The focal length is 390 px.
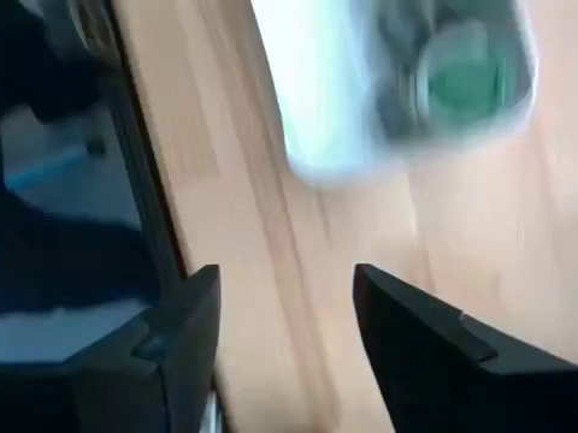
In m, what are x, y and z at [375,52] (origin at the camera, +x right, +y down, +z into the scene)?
(0.063, -0.122, 0.295)

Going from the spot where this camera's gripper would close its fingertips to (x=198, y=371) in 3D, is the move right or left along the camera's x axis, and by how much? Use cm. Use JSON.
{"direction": "left", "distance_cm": 1.9}

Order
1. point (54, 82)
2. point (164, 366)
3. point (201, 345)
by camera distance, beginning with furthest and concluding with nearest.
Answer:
point (54, 82) > point (201, 345) > point (164, 366)

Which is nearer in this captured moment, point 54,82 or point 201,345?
point 201,345

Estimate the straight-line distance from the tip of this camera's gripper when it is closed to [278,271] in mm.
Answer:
215

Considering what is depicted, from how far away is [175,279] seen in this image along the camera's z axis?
1.074 feet

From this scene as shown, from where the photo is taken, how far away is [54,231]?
0.334m

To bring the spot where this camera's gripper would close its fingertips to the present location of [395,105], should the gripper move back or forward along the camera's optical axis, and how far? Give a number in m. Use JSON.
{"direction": "forward", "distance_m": 0.177}

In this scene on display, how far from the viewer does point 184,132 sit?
316mm

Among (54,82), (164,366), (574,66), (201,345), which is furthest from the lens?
(54,82)

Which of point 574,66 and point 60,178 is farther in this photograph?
point 60,178

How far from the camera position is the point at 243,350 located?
0.332 meters

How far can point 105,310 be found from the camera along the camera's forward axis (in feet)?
1.109

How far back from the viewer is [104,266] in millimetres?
333

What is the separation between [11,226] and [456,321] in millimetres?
388

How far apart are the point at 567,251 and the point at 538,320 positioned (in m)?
0.055

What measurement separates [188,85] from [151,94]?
3.3 cm

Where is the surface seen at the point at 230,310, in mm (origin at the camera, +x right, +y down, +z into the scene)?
(-50, 80, 330)

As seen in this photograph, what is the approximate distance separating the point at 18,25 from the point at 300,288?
0.329 meters

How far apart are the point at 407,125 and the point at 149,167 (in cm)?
20.4

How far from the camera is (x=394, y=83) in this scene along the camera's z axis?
29.6cm

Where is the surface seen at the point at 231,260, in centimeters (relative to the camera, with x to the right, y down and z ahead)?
(-4.8, 3.7, 32.5)

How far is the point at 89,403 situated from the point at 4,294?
40.1cm

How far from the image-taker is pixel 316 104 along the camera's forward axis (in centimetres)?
30.2

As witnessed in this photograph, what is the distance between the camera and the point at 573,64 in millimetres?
290

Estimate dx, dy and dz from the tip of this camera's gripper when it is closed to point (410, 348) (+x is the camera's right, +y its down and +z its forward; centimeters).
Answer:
(2.4, 0.9, -2.5)

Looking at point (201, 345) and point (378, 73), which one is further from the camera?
point (378, 73)
